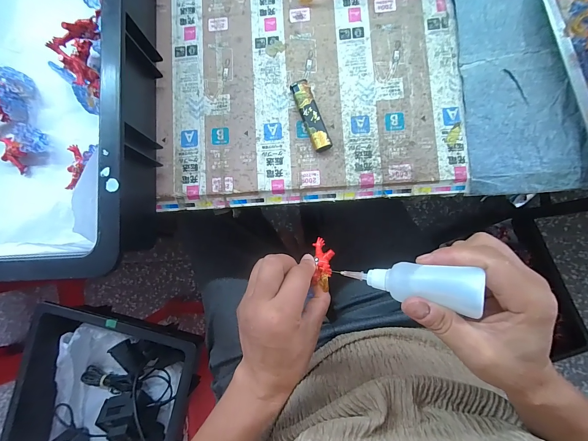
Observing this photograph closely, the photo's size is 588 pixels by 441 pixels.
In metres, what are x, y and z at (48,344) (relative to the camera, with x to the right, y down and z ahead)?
(-0.469, 0.237, 0.547)

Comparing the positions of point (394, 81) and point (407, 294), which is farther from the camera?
point (394, 81)

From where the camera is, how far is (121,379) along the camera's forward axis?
556mm

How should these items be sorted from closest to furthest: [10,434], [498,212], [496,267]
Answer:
[496,267], [10,434], [498,212]

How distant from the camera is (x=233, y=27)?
1.097 ft

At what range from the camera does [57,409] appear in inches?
22.14

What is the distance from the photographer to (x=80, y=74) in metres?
0.30

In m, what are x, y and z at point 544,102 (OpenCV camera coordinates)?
(0.257, -0.121, 0.294)

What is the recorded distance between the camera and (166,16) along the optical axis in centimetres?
34.2

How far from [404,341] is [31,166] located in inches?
19.60

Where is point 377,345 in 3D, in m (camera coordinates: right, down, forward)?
(0.105, 0.156, 0.357)

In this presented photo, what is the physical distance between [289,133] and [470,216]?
2.728 ft

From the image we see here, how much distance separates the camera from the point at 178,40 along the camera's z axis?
337mm

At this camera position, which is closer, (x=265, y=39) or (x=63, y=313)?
(x=265, y=39)

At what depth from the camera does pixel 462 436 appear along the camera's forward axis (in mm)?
257

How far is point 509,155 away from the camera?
0.961 ft

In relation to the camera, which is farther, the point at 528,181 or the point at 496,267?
the point at 528,181

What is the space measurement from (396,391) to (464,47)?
0.37 meters

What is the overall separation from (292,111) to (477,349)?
27.3 centimetres

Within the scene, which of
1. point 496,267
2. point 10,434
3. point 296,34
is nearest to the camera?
point 496,267

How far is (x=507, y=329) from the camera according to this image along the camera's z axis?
0.19 metres

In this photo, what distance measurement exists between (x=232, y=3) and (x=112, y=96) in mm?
198
